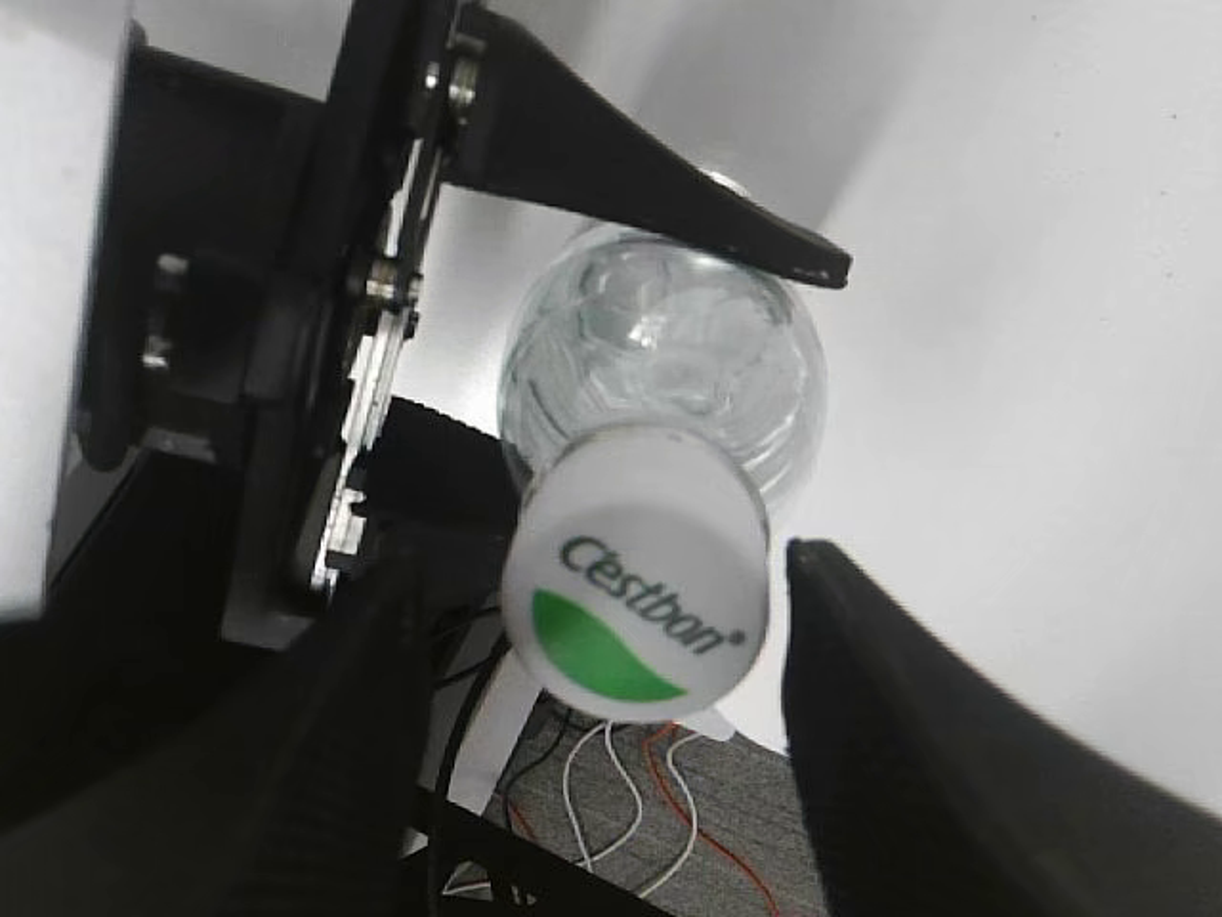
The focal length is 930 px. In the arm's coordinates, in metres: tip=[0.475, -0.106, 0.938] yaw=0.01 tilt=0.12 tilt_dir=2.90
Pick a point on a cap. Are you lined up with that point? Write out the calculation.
Cap: at (640, 598)
Spot straight below the gripper: (606, 620)
Offset right in the picture ≈ 0.006 m
Offset up in the picture ≈ 0.013 m
Picture right, in the arm's axes = (cos(yaw), sin(yaw)) = (cos(0.01), sin(0.01)) = (1.000, 0.010)
Picture up, in the arm's axes = (-sin(yaw), cos(yaw)) = (-0.010, 1.000)
Move = offset right × picture right + offset up × picture up = 0.006 × (1.000, 0.010) + 0.013 × (-0.010, 1.000) = (0.006, 0.013) m
New position = tip + move = (0.475, -0.106) + (0.006, 0.013) = (0.481, -0.093) m
Length of the move = √(0.006² + 0.013²) = 0.014 m
Lined up (within 0.02 m)? 0.014 < 0.02, so yes
